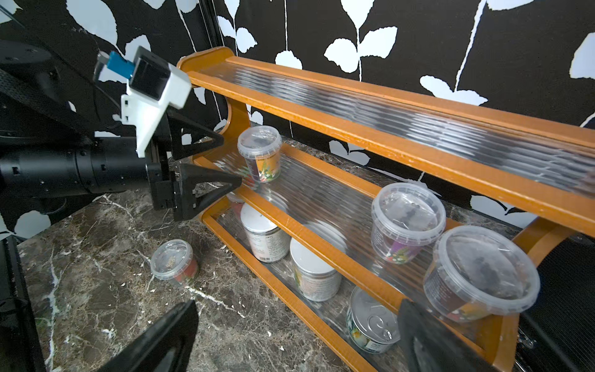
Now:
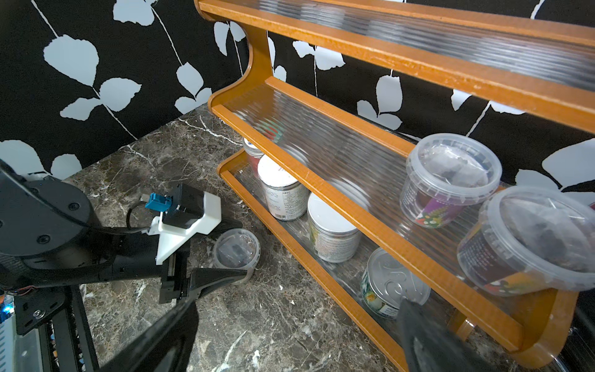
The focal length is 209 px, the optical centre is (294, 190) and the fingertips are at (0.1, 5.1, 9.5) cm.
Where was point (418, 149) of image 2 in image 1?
[379, 196]
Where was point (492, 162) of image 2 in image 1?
[438, 205]
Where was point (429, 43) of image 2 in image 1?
[375, 119]
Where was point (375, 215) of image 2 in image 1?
[351, 255]
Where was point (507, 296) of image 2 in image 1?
[468, 322]
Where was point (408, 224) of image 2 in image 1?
[380, 262]
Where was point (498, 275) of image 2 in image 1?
[455, 305]
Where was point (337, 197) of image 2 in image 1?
[316, 241]
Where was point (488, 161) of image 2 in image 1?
[435, 205]
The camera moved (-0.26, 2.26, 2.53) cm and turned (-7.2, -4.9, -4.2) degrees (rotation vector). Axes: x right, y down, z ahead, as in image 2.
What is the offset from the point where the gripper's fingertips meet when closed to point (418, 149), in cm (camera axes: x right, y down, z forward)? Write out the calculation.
In image 1: (379, 196)
Lens distortion: small, but non-square pixels can throw off triangulation
Depth by eye: about 19.1 cm
Right of the camera: about 11.4 cm
Down from the camera: about -3.6 cm
From the fingertips = (right, down, depth) - fingertips = (11.4, -3.6, 19.1) - (0.1, 5.1, 9.5) = (11.3, -8.7, 9.6) cm
If I closed now, would that point be between the fingertips? no
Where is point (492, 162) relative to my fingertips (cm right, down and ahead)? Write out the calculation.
In image 1: (438, 205)
Lens distortion: small, but non-square pixels can throw off triangulation
Depth by eye: about 17.7 cm
Right of the camera = (x - centre x) * depth / focal length = (492 - 294) * 17.7 / 209 = 16.8 cm
Down from the camera = (y - centre y) * depth / focal length = (162 - 190) * 17.7 / 209 = -2.4 cm
From the fingertips = (right, down, depth) - fingertips = (16.8, -2.4, 17.7) - (0.1, 5.1, 9.5) = (16.7, -7.5, 8.2) cm
If I closed now, would that point be between the fingertips? no
